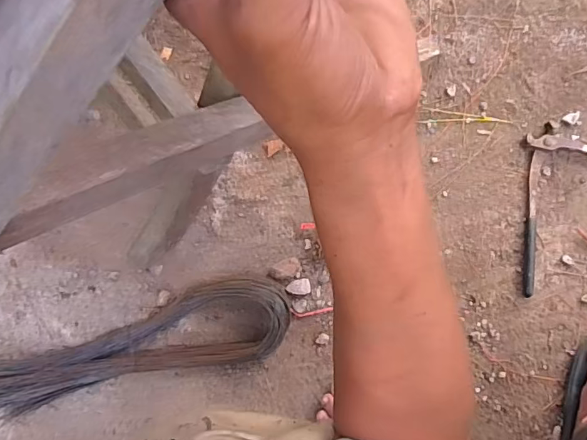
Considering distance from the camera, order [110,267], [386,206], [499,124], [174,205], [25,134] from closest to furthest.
[25,134] → [386,206] → [174,205] → [499,124] → [110,267]

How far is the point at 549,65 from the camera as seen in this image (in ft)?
1.981

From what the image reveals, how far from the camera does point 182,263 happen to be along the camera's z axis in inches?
25.76

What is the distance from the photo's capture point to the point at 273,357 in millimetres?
630

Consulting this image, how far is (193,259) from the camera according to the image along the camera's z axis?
25.73 inches

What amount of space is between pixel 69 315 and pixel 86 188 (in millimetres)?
438

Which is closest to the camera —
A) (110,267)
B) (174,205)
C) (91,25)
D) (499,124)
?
(91,25)

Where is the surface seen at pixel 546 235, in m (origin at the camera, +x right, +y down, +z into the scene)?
(0.328, 0.020, 0.589)

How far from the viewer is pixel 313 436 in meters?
0.311

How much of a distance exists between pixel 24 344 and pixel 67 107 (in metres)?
0.620

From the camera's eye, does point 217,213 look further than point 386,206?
Yes

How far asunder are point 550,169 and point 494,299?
0.182 m

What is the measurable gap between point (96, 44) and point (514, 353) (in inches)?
23.57

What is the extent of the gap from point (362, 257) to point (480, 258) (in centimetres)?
43.1

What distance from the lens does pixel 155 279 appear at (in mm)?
661

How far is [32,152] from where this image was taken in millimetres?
185

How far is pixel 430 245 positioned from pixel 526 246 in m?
0.416

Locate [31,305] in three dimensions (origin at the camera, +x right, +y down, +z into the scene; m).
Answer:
(-0.374, 0.125, 0.676)

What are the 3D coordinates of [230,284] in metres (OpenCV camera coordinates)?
(-0.082, 0.086, 0.613)

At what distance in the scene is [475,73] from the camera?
619mm

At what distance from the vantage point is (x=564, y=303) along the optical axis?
1.902ft

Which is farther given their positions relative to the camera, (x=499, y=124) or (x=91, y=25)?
(x=499, y=124)

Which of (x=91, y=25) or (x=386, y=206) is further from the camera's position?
(x=386, y=206)
